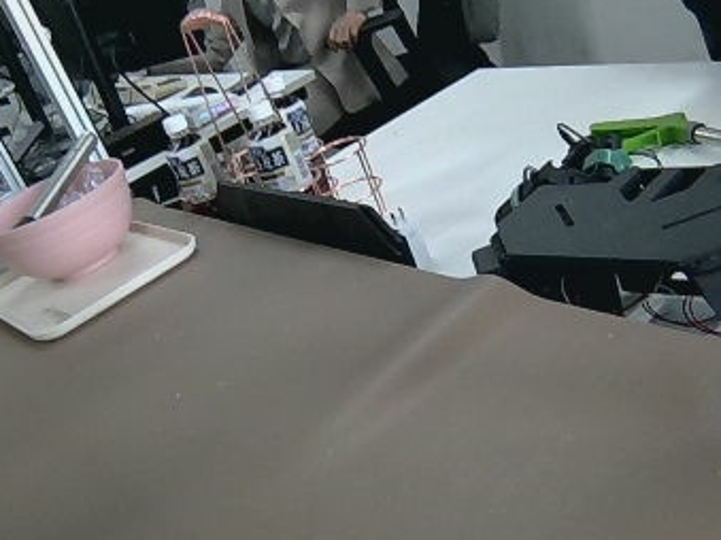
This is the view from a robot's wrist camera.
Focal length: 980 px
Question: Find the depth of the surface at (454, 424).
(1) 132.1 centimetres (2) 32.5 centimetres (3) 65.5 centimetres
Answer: (3)

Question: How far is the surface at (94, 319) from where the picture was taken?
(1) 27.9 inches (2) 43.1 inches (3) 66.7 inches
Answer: (2)

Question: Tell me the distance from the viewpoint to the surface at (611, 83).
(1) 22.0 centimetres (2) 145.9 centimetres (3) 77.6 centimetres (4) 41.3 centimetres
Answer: (2)

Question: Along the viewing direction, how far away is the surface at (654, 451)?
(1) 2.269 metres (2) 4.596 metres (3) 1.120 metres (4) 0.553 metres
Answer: (4)

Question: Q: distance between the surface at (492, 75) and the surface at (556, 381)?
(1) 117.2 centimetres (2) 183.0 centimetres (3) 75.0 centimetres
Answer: (1)

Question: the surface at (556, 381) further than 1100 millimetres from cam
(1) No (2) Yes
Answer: (1)

